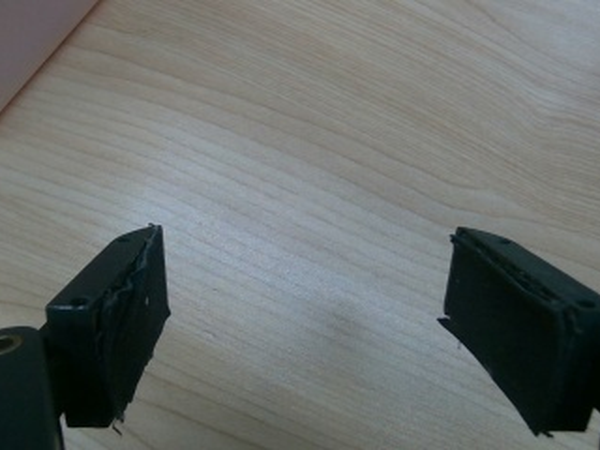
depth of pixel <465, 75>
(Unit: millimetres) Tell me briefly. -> From the lens, pixel <465, 75> is about 186 mm away.
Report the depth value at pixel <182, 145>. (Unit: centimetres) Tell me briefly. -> The distance from the camera to pixel <182, 145> is 15.9 cm.
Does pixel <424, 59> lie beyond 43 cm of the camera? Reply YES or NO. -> NO
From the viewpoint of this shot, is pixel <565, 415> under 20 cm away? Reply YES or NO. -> YES
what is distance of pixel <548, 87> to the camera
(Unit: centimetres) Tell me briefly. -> The depth of pixel <548, 87> is 18.9 cm.
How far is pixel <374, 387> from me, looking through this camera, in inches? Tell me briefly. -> Measured from the camera, pixel <374, 387> is 5.5 in away.
